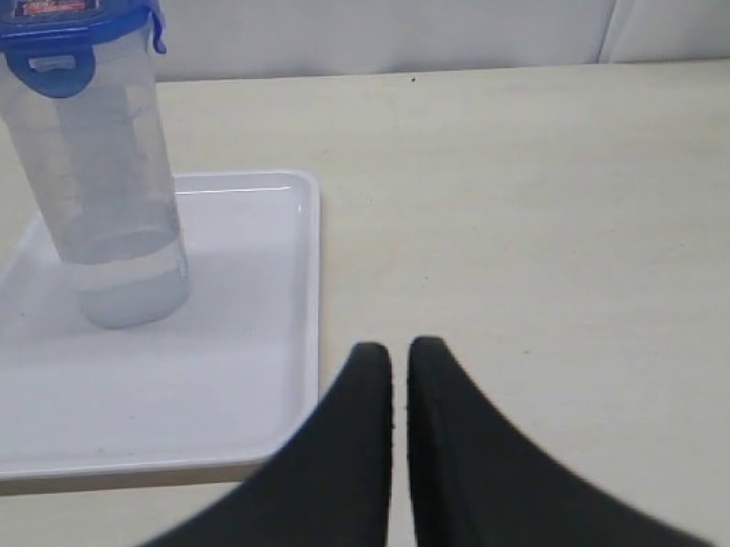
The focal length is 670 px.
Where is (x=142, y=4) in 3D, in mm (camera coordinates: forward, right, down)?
(295, -99, -119)

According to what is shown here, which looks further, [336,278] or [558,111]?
[558,111]

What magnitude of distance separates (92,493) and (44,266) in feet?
0.596

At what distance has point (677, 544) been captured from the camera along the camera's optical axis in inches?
2.24

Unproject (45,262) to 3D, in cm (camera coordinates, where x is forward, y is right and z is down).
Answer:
(44.1, -20.7, -0.7)

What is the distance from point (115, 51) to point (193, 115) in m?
0.324

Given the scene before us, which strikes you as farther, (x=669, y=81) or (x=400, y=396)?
(x=669, y=81)

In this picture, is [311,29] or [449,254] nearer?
[449,254]

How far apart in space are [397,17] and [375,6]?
0.080ft

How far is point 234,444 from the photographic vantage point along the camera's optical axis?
331mm

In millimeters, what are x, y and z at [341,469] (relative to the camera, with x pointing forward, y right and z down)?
(75, -3, 21)

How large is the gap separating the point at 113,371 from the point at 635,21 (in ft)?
1.920

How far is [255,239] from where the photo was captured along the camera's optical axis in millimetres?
458

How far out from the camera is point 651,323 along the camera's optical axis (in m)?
0.390

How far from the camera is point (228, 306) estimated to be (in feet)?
1.333

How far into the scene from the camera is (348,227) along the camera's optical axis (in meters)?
0.467

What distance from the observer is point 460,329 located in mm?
387

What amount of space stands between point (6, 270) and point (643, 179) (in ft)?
1.476

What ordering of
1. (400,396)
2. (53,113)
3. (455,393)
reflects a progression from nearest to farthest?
(455,393) < (400,396) < (53,113)

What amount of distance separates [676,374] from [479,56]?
43.0 cm

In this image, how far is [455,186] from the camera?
0.510m

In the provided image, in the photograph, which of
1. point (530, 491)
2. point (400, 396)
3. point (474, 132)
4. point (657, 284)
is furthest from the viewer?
point (474, 132)

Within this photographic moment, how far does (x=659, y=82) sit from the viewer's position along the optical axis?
65.6 cm
